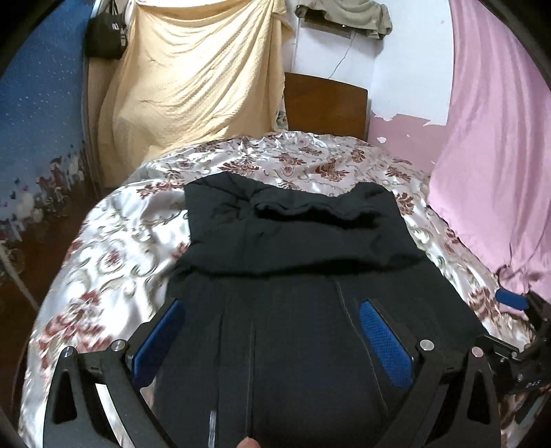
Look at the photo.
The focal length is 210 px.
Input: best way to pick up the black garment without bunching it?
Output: pinch an edge, lift slowly
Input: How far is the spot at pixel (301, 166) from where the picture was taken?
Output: The camera is 0.734 meters from the spot at pixel (301, 166).
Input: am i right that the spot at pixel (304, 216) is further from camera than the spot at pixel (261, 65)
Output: No.
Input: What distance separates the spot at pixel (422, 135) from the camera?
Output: Maybe 0.943 meters.
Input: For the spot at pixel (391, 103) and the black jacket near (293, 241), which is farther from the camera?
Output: That's the spot at pixel (391, 103).
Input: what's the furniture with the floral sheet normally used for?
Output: sleeping or resting
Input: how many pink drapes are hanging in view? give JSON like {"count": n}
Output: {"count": 1}
